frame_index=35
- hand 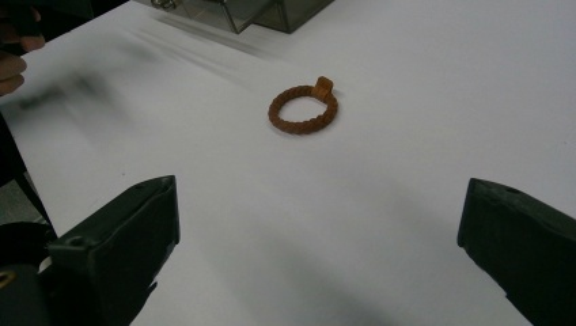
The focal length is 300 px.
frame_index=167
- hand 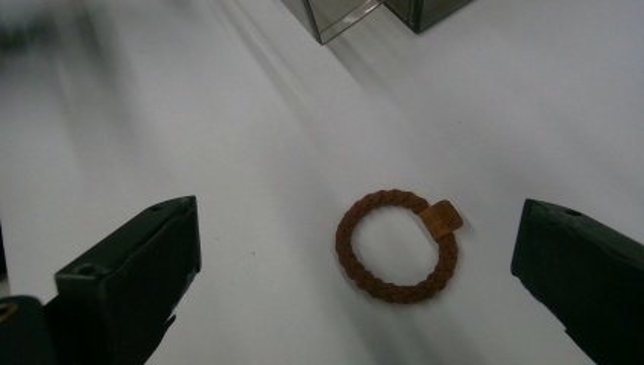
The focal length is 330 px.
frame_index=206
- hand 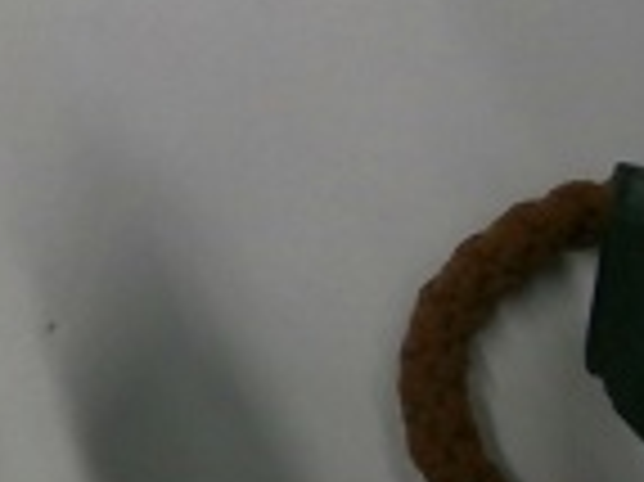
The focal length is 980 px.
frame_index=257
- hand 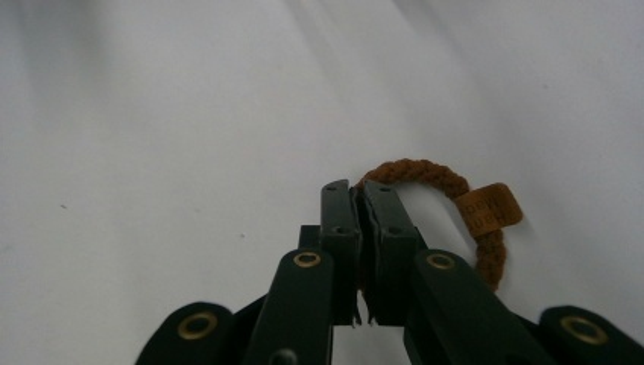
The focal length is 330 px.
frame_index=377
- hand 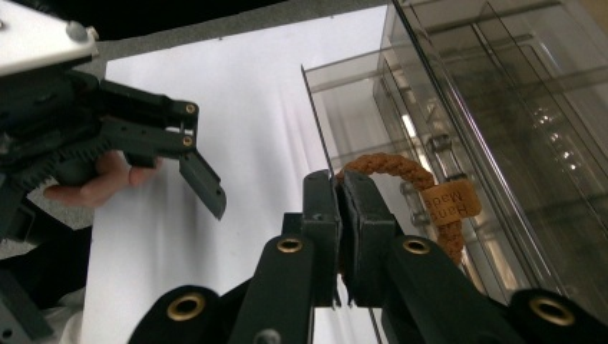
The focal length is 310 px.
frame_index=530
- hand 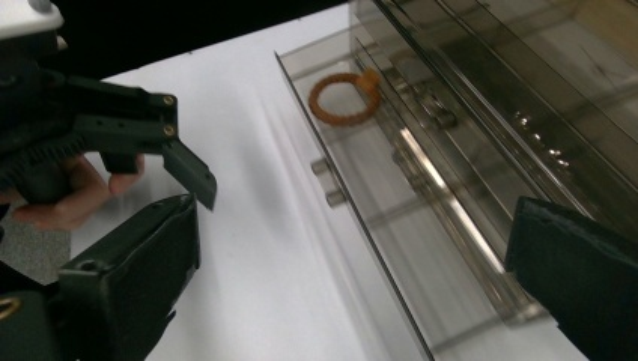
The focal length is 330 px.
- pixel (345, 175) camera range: 27 centimeters.
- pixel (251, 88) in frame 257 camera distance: 14 centimeters.
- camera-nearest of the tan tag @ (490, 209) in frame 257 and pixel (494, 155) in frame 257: The tan tag @ (490, 209) in frame 257.
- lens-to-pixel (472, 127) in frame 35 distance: 19 centimeters.
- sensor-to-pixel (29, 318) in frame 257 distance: 13 centimeters.
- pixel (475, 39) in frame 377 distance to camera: 25 centimeters.
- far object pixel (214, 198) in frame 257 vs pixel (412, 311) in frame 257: Pixel (214, 198) in frame 257.
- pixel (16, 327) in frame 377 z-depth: 13 centimeters.
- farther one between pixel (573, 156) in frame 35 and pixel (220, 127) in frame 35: Pixel (220, 127) in frame 35.
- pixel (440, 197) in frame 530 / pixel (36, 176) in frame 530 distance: 27 centimeters.
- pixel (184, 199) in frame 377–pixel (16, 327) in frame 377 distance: 15 centimeters.
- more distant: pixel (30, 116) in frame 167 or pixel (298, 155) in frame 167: Pixel (30, 116) in frame 167.
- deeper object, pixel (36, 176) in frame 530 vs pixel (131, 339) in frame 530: Pixel (36, 176) in frame 530.
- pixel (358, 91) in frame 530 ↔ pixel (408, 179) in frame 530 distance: 10 centimeters.
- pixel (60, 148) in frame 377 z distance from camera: 16 centimeters.
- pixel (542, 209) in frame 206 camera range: 12 centimeters.
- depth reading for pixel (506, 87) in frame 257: 12 centimeters.
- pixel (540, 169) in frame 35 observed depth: 16 centimeters.
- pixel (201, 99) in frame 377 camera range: 32 centimeters.
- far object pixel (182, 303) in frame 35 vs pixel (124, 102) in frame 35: Pixel (124, 102) in frame 35.
